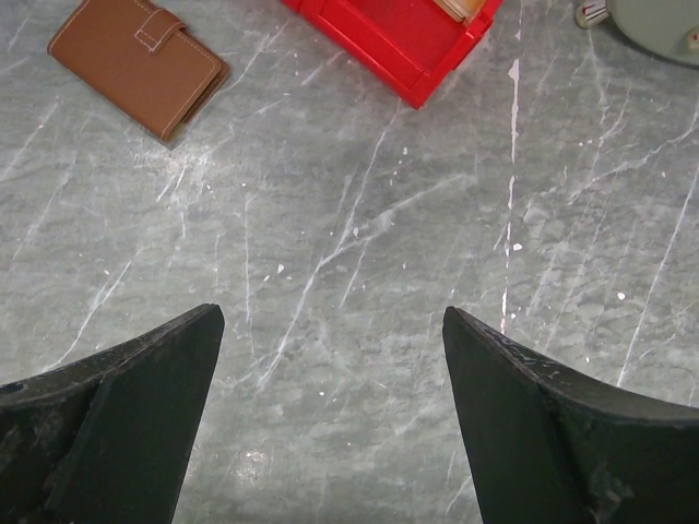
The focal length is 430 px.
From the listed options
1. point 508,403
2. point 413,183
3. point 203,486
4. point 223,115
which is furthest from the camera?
point 413,183

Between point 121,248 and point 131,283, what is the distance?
27 mm

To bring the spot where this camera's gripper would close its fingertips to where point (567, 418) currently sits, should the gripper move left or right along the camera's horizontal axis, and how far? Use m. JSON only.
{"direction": "right", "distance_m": 0.034}

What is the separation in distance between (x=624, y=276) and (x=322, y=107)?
0.312 meters

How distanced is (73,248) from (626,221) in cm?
47.1

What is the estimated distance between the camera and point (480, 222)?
0.370 m

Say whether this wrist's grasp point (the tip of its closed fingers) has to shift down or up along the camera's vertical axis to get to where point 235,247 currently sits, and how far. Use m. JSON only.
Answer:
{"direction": "up", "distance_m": 0.032}

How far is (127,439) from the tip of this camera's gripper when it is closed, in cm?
7.9

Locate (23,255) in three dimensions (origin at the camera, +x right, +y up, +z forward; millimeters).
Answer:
(-232, 6, 302)

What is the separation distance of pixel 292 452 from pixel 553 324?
245 mm

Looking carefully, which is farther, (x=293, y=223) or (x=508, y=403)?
(x=293, y=223)

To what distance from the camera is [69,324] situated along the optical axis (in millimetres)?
303

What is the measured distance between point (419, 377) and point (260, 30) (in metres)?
0.314

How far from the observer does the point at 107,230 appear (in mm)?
314

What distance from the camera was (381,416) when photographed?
33.8 centimetres

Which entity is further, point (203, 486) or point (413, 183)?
point (413, 183)

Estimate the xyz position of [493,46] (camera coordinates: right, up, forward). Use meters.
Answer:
(0.133, 0.201, 0.390)

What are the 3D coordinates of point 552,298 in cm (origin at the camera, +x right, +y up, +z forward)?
(18.0, -3.0, 37.6)

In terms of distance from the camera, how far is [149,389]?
0.319ft

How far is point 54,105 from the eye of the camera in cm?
31.6

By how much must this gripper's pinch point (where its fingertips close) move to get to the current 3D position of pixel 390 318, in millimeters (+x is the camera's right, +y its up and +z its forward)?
(33, -24, 198)

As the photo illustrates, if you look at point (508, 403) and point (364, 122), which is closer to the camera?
point (508, 403)

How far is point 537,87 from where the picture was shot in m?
0.394

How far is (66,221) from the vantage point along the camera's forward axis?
0.309m

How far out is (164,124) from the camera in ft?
1.031

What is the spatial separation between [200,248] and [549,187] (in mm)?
307

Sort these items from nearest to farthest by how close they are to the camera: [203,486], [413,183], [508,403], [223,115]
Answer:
1. [508,403]
2. [203,486]
3. [223,115]
4. [413,183]
